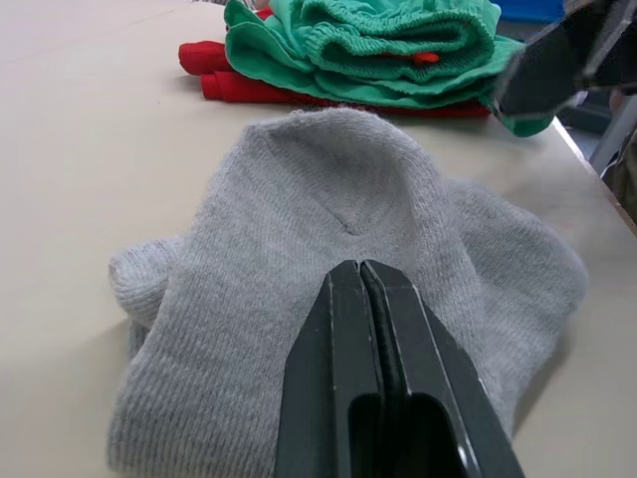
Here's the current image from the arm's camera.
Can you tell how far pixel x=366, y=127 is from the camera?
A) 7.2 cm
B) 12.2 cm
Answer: B)
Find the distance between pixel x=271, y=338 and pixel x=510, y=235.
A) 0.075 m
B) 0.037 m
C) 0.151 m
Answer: A)
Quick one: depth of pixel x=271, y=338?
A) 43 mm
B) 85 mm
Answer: B)
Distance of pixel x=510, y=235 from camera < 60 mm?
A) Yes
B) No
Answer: B)
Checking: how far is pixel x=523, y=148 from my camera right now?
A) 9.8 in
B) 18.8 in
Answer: A)
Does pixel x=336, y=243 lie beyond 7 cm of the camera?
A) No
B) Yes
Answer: B)
